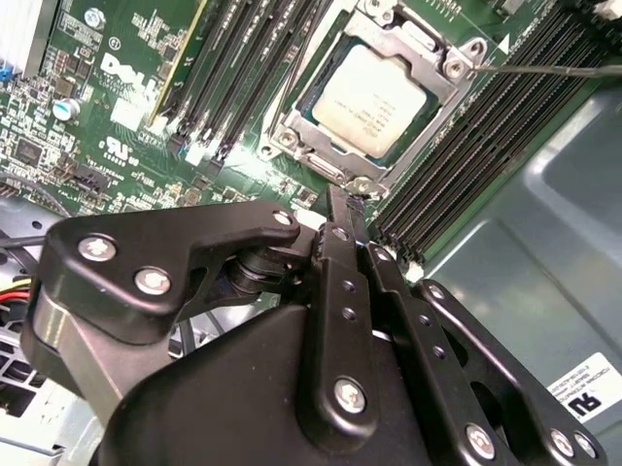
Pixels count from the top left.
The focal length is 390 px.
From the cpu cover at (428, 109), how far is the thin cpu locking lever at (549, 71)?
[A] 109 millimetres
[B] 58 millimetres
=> [B]
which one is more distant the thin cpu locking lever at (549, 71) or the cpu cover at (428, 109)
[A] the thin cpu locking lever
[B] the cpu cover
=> [B]
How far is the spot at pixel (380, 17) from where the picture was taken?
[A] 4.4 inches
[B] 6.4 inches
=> [B]
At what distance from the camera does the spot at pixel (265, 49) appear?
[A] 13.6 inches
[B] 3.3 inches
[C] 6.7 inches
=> [C]
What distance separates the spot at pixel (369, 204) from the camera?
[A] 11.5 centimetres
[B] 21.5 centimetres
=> [B]
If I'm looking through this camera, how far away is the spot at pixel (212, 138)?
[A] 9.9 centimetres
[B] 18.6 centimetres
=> [B]
